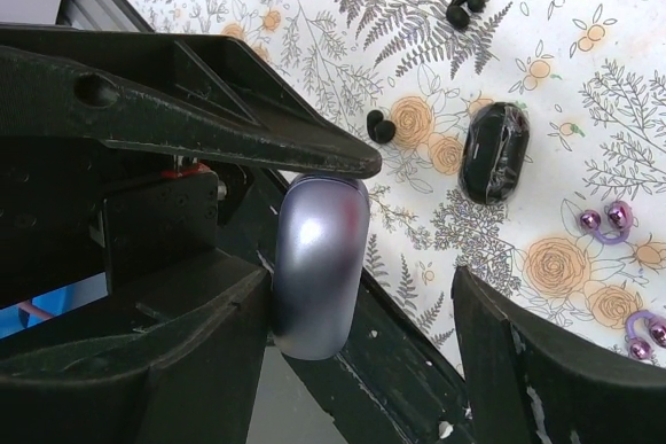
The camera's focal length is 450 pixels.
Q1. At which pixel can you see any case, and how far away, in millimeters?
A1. [322, 265], 129 mm

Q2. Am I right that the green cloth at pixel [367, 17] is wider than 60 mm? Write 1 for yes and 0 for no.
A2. The camera can't see the green cloth from here.

